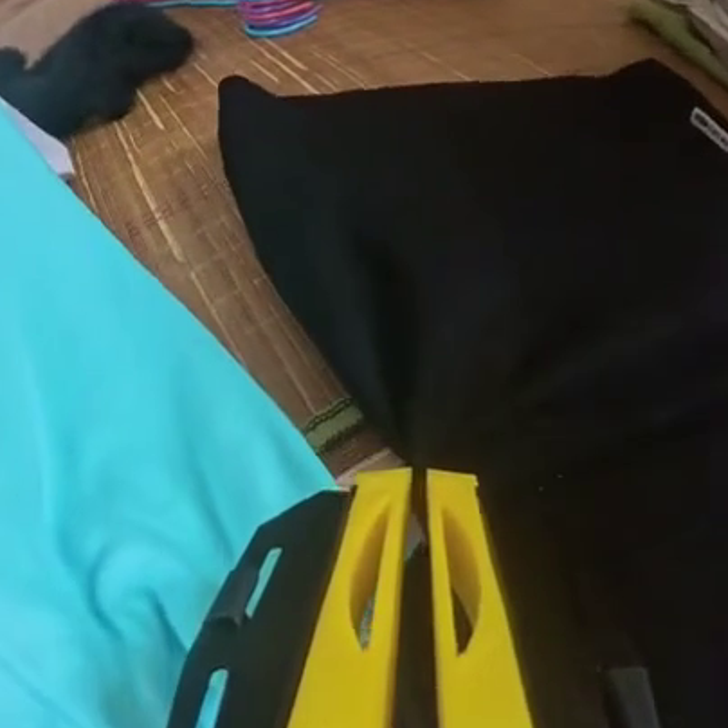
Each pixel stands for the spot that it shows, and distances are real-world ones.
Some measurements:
As the crow flies, the point at (282,65) to the point at (118,523) is 0.393 m.
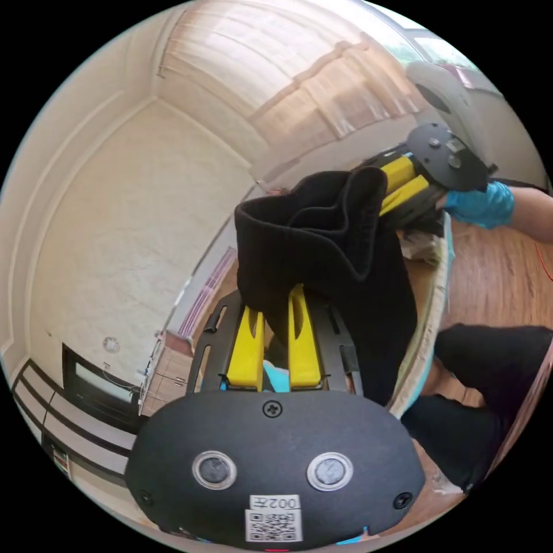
As the crow flies, the point at (163,173) to the point at (322,344) is 2.364 m.
